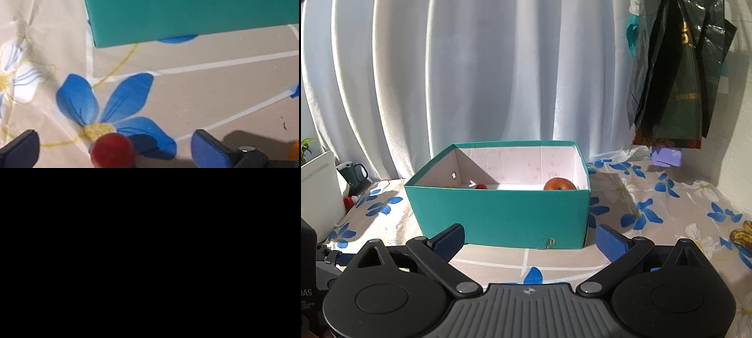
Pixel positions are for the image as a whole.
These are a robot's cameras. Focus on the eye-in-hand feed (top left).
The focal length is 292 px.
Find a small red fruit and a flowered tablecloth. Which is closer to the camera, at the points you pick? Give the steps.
Small red fruit: pixel (113, 154), depth ≈ 16.5 cm
Flowered tablecloth: pixel (230, 79), depth ≈ 21.6 cm
Comparison: 16.5 < 21.6
Closer to the camera: small red fruit
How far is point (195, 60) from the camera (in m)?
0.23
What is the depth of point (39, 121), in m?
0.21
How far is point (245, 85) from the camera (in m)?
0.21
